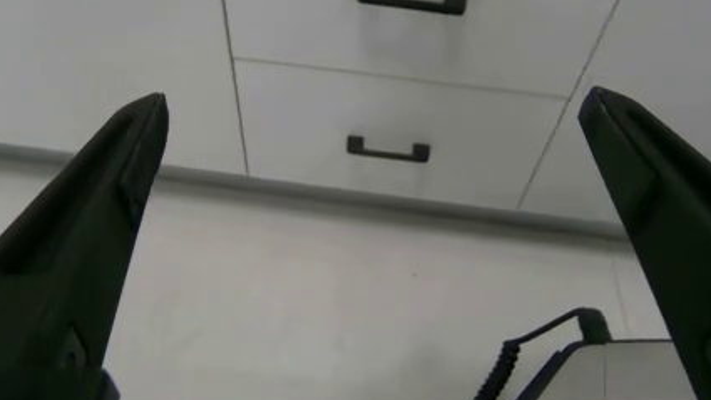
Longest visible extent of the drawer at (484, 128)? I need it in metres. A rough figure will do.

It comes to about 0.36 metres.

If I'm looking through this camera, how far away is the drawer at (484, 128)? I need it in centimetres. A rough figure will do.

The drawer at (484, 128) sits about 64 centimetres away.

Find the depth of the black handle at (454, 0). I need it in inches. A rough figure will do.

Its depth is about 20 inches.

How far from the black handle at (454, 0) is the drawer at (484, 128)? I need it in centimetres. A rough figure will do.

The distance is about 18 centimetres.

